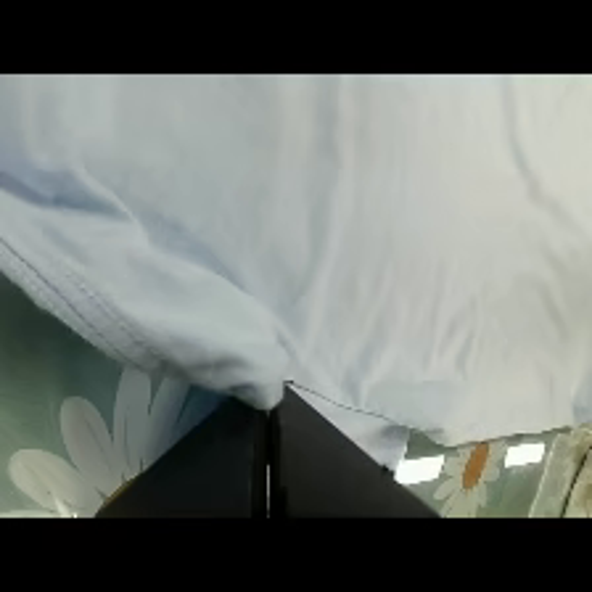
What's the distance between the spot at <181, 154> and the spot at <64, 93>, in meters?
I'd say 0.043 meters.

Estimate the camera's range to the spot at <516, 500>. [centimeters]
About 56.5 centimeters from the camera.

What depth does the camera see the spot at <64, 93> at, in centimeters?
That's 16.6 centimeters.

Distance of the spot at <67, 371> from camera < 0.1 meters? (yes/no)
no

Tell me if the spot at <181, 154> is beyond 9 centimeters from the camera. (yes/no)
yes

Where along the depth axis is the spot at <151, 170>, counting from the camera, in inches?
Depth: 7.6 inches.

